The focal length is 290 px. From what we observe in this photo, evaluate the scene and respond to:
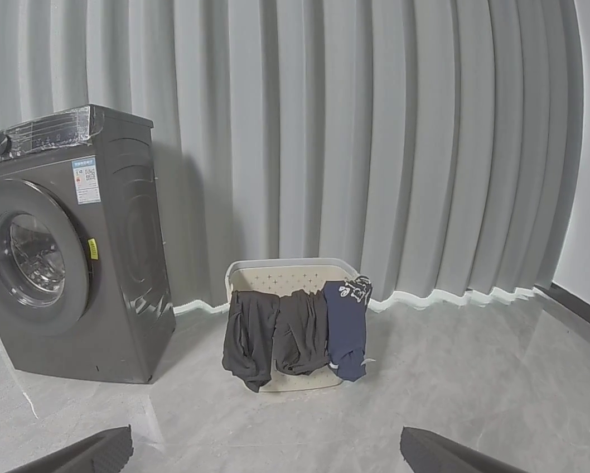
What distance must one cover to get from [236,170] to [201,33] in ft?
1.89

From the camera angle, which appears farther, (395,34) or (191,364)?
(395,34)

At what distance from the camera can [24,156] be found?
0.56 meters

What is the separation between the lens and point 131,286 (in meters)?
0.75

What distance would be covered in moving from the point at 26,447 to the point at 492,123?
2.14 metres

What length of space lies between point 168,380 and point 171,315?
1.044 feet

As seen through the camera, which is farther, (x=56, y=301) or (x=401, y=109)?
(x=401, y=109)

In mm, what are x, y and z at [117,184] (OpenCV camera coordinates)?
(-470, -156, 699)

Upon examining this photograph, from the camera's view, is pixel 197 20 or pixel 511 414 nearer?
pixel 511 414

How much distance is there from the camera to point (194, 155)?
3.708ft

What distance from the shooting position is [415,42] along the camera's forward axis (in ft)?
3.81

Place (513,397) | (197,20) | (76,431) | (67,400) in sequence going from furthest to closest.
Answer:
(197,20), (513,397), (67,400), (76,431)

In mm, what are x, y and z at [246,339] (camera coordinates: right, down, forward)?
(-118, 252, 675)

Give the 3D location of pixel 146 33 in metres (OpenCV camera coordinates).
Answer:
(-0.552, -0.830, 0.961)

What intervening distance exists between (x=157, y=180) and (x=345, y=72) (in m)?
0.88

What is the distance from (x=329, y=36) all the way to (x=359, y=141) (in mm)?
469

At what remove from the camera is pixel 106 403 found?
2.258ft

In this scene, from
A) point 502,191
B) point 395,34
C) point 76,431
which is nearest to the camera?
point 76,431

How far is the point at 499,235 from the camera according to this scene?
139.2cm

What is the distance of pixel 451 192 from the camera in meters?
1.31

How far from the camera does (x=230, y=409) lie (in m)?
0.73

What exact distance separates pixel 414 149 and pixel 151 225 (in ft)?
3.77

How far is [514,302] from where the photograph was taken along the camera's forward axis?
1.47 m
